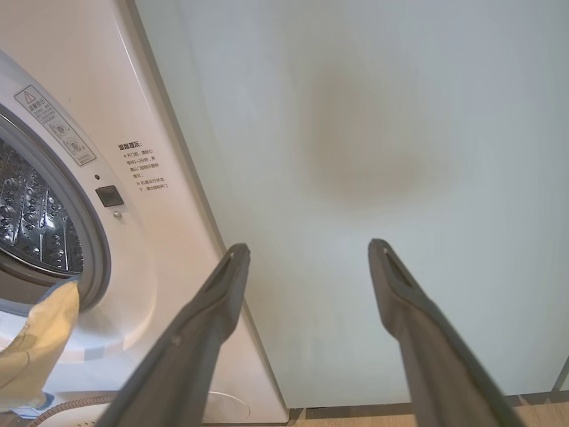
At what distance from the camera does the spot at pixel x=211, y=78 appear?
Somewhere near 22.6 centimetres.
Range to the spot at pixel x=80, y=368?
It's roughly 46.9 centimetres from the lens.
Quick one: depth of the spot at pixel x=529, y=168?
Depth: 23.1 centimetres.
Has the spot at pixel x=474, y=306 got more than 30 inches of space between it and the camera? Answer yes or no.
no
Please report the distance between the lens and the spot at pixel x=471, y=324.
Approximately 33.2 centimetres.
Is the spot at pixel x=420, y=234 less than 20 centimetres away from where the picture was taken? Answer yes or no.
no
